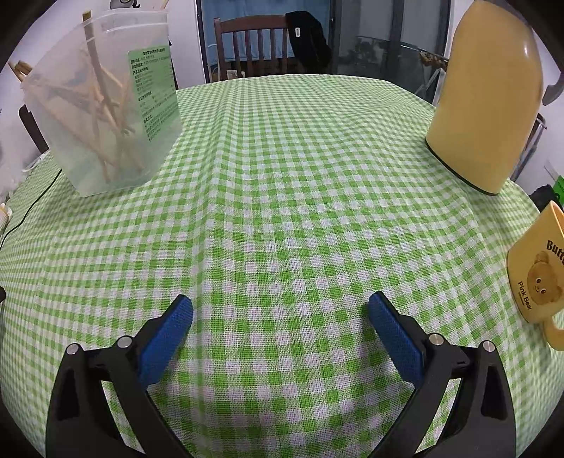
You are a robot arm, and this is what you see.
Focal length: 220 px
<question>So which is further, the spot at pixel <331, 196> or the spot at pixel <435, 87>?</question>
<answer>spot at pixel <435, 87></answer>
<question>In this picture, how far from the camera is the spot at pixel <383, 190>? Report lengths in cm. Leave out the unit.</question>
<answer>17.1</answer>
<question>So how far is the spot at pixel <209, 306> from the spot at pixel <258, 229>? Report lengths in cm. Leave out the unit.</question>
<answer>6.2</answer>
